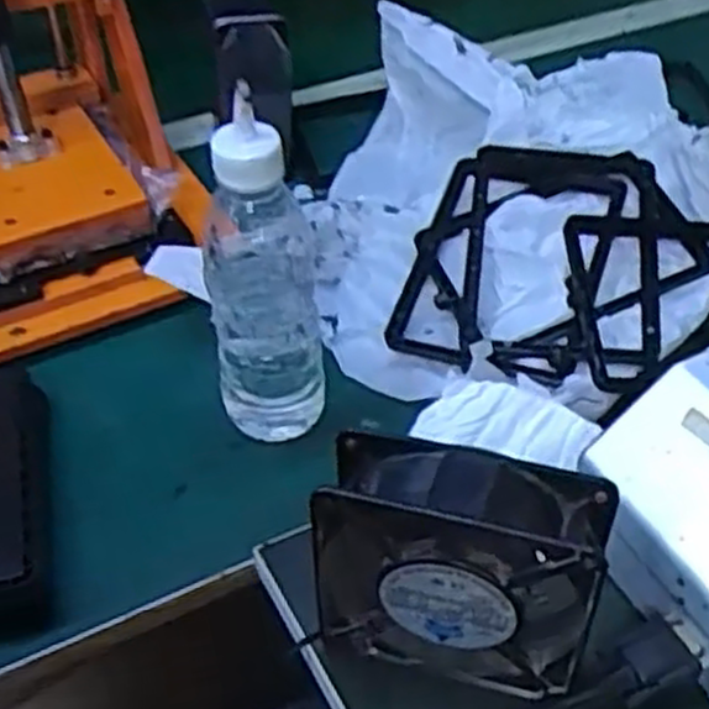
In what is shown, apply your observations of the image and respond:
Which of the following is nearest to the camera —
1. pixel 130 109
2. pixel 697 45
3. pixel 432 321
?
pixel 432 321

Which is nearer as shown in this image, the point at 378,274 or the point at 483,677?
the point at 483,677

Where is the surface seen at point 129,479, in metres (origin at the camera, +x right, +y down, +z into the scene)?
(-0.128, 0.072, 0.560)

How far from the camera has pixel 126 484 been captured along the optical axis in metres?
0.557

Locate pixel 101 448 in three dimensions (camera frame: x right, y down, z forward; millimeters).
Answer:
(-149, 57, 581)

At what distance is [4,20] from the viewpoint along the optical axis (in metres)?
0.644

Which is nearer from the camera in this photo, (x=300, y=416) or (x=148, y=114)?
(x=300, y=416)

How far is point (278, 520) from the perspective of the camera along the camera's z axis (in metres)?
0.522

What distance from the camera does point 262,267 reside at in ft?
1.797

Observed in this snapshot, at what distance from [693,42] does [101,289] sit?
64.9 cm

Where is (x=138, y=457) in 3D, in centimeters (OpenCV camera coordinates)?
(-12.6, 6.1, 57.4)

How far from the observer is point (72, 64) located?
2.477ft

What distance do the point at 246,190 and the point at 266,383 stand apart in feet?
0.395

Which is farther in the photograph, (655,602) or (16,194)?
(16,194)

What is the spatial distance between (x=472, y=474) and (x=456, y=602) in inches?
2.30

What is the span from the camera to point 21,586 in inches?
18.37

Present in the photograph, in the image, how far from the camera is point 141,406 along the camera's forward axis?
0.606 m

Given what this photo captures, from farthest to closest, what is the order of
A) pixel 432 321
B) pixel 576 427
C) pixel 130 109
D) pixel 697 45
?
1. pixel 697 45
2. pixel 130 109
3. pixel 432 321
4. pixel 576 427

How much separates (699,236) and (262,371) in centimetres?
29.1

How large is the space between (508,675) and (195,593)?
172mm

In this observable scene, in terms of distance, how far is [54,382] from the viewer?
24.24 inches

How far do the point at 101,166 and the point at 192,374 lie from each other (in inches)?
6.33

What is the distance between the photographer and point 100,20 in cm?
70.0
